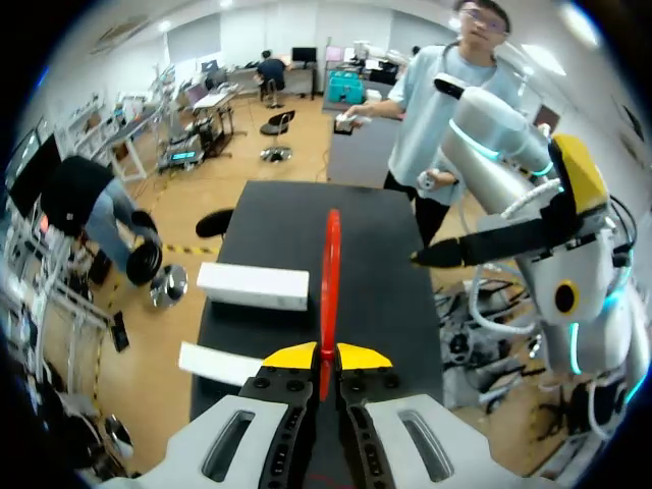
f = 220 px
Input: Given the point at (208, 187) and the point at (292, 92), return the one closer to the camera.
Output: The point at (208, 187).
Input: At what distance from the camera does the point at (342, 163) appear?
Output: Approximately 1.87 m.
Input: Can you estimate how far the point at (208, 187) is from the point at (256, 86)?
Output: Approximately 3.38 m.
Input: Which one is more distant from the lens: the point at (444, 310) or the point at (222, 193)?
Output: The point at (222, 193).
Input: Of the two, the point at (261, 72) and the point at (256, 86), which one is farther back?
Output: The point at (256, 86).
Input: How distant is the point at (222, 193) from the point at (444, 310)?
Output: Approximately 2.16 m.
